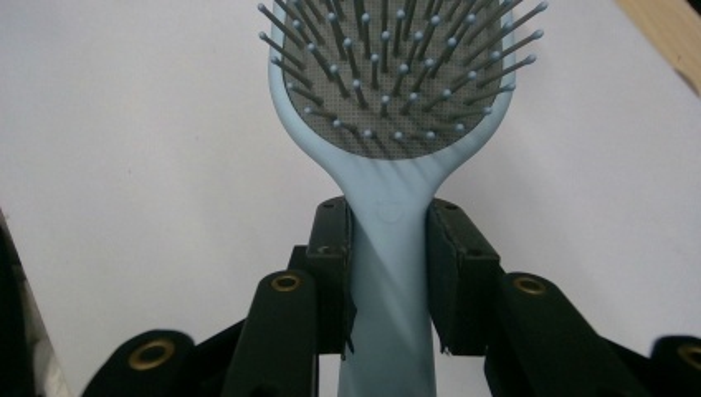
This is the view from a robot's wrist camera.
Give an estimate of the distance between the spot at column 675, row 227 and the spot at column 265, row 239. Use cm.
about 29.7 cm
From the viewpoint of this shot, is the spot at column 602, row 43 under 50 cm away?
yep
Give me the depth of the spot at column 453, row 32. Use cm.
about 8.8 cm
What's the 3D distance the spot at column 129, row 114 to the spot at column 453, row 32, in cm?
about 25.6 cm
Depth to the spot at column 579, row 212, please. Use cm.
about 26.1 cm
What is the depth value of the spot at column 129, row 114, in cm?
about 26.1 cm
